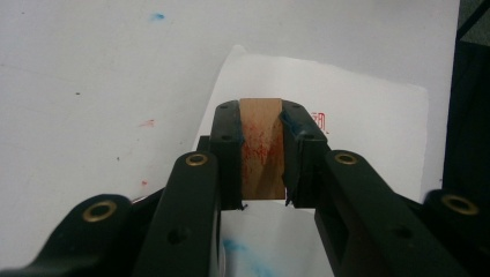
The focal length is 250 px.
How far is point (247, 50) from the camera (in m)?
0.19
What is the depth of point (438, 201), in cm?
6.5
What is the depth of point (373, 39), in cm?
18.3
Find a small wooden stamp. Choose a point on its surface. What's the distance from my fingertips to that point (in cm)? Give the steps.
Where the fingertips would meet: pixel (256, 127), depth ≈ 10.8 cm
Small wooden stamp: pixel (261, 149), depth ≈ 10.2 cm
Forward = object depth - fingertip depth = 10.2 - 10.8 = -0.6 cm
Right of the fingertips ≈ 0.2 cm
Down from the fingertips ≈ 0.9 cm
Straight-line distance = √(forward² + right² + down²) = √((-0.6)² + 0.2² + 0.9²) = 1.1 cm
